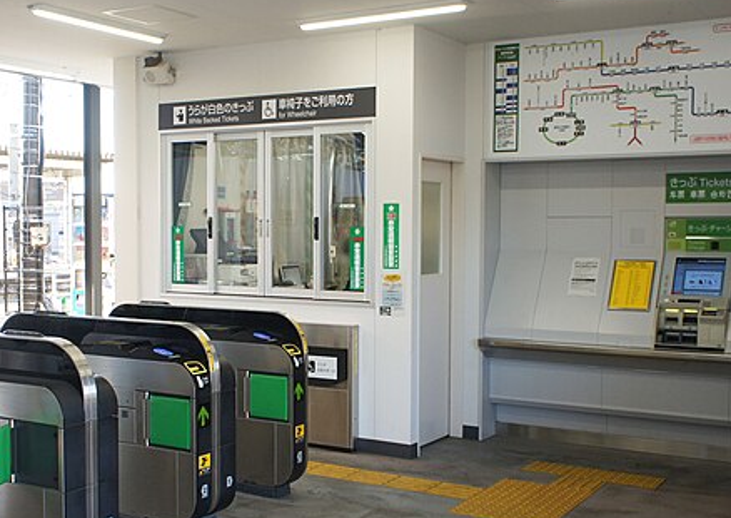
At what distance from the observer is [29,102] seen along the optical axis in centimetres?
1075

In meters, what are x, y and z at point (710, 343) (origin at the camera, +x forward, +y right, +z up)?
(7.43, 2.47, -0.61)

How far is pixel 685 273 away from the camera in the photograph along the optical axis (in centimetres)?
781

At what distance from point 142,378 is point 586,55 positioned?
422 centimetres

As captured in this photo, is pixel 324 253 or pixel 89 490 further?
pixel 324 253

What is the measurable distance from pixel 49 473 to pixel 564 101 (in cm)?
493

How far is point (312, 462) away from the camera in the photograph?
747cm

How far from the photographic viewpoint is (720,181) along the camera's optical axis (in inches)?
305

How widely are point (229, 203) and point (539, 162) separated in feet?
8.38

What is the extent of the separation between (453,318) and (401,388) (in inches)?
39.2

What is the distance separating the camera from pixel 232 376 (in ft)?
18.8

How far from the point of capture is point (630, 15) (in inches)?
286

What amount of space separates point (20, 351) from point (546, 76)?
15.5 ft

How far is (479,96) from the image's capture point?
821cm

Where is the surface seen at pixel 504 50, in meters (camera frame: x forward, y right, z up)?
(8.12, 1.08, 1.62)

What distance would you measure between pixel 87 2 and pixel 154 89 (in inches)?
73.8

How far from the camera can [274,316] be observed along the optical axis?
6.63 m

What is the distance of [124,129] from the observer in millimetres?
8753

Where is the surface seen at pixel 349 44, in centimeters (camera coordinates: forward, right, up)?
(776, -13, 161)

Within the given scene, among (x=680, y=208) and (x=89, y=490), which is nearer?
(x=89, y=490)
